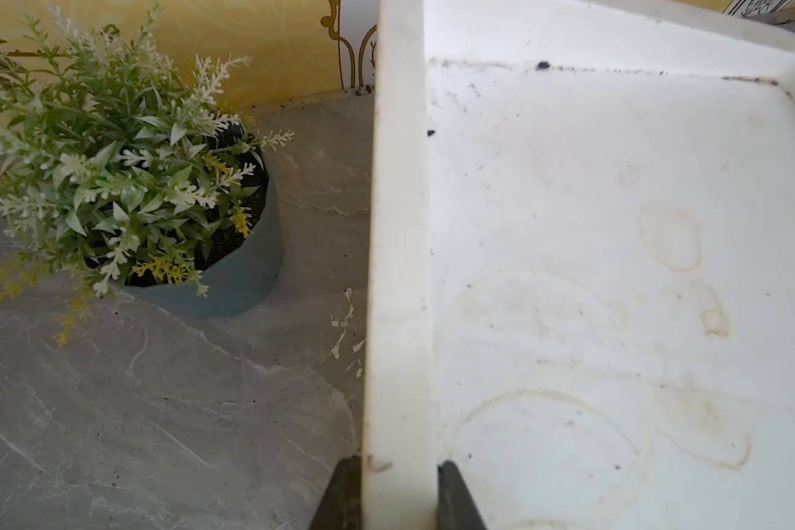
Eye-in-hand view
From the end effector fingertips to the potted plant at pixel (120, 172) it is 20 cm.
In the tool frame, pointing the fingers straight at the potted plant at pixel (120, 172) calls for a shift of 14 cm left and 3 cm up.
